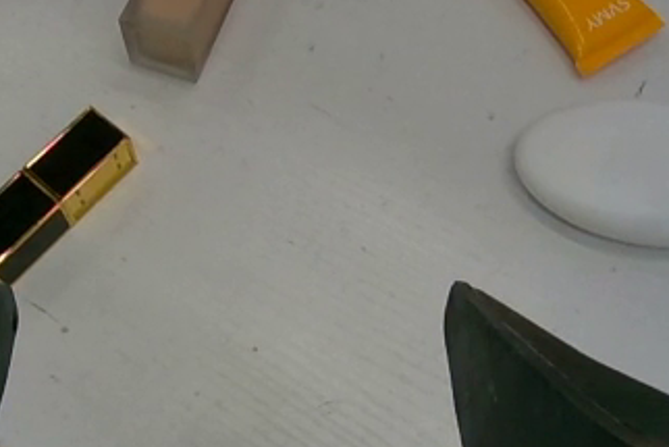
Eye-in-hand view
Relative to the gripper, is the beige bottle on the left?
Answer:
Yes.
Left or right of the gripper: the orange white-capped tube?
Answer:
Right.
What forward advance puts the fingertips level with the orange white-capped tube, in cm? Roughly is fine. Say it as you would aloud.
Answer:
Twenty-one centimetres.
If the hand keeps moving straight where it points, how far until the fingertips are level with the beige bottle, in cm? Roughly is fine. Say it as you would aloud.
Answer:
Twenty centimetres.
